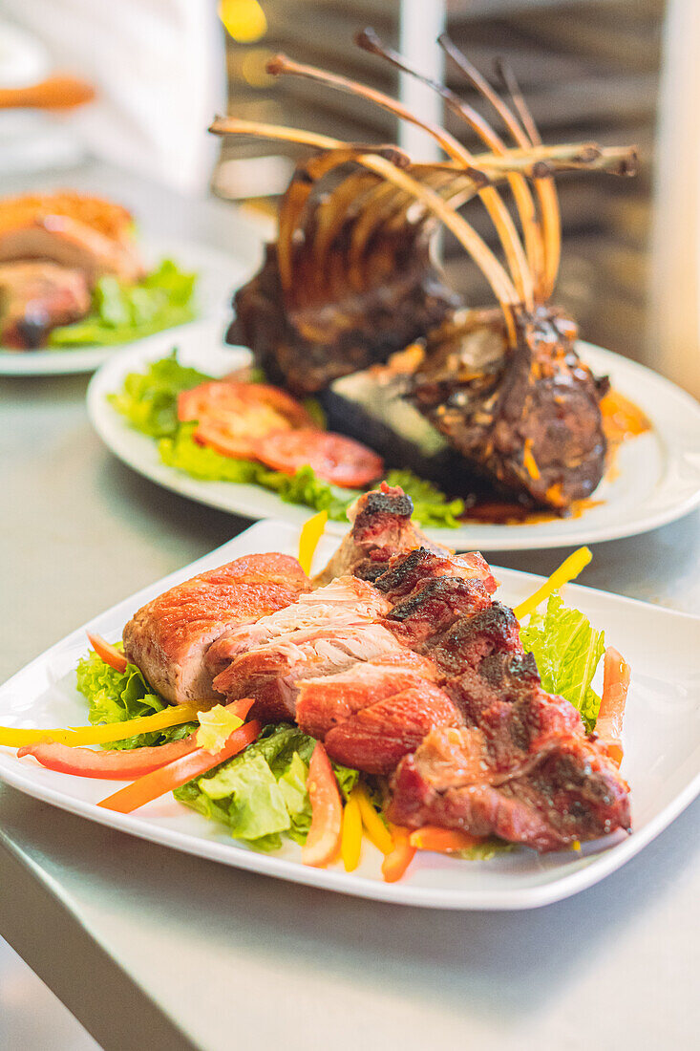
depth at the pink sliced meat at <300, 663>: 0.599 metres.
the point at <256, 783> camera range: 0.577 metres.
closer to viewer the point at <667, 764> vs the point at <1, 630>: The point at <667, 764>.
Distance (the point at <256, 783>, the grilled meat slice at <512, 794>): 0.094 metres.
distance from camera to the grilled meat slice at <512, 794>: 0.551 metres.
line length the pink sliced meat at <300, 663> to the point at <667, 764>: 0.142 metres.
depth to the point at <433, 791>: 0.553 metres.
